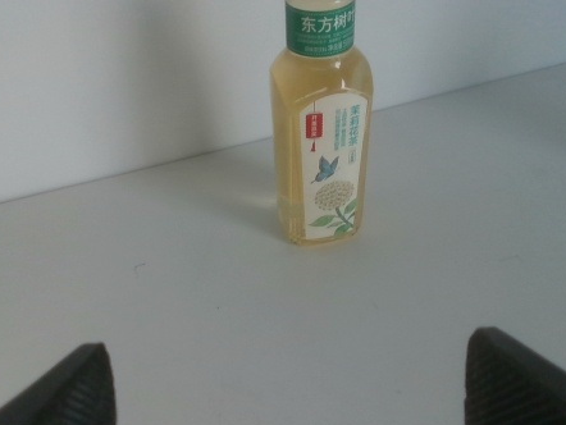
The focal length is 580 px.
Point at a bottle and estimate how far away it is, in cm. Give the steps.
Location: (319, 71)
Endpoints: (273, 122), (369, 122)
Size in pixels = 369 − 273 = 96 px
True size ≈ 6.0 cm
Distance = focal length × true size / size in pixels = 580 × 6.0 / 96 = 36.2 cm
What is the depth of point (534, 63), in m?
0.58
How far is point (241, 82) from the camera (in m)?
0.49
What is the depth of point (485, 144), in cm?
50.5
